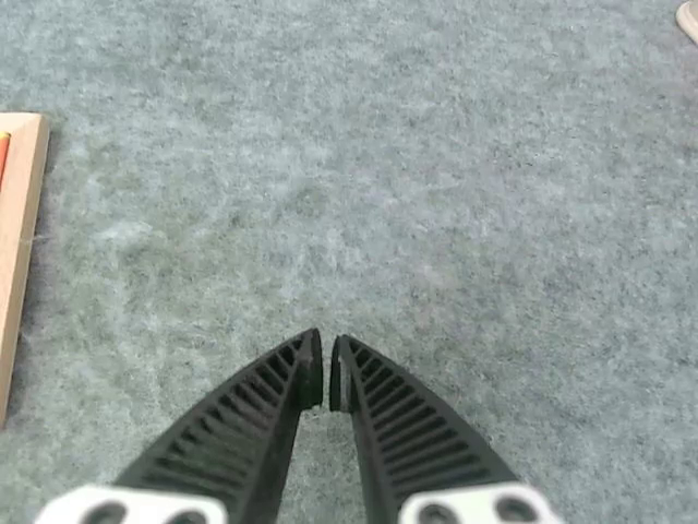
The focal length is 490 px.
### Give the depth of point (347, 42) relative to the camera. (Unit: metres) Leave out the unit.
0.240

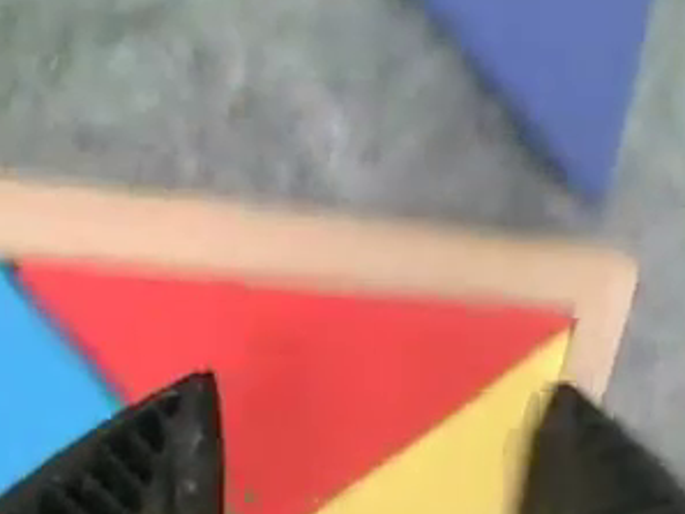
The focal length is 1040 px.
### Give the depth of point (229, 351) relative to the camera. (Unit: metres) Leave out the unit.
0.184

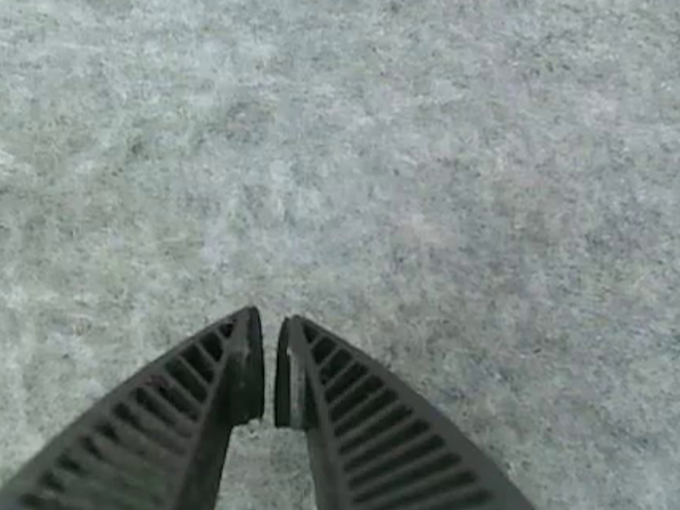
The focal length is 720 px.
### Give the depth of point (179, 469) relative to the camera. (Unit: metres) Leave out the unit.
0.093

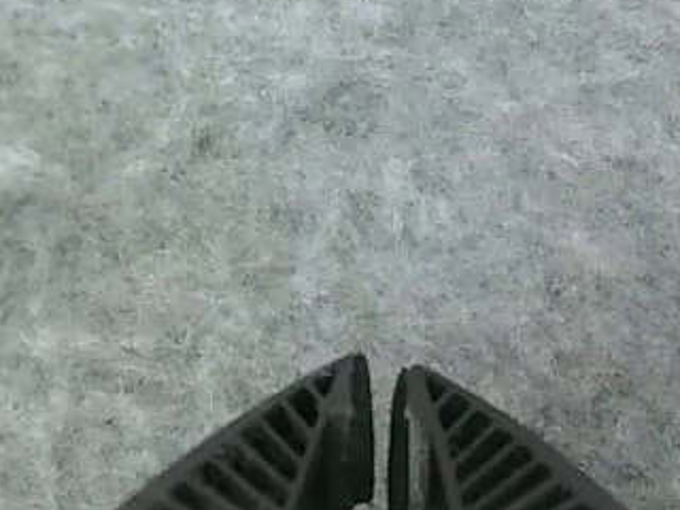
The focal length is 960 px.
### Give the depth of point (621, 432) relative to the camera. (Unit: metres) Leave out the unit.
0.177

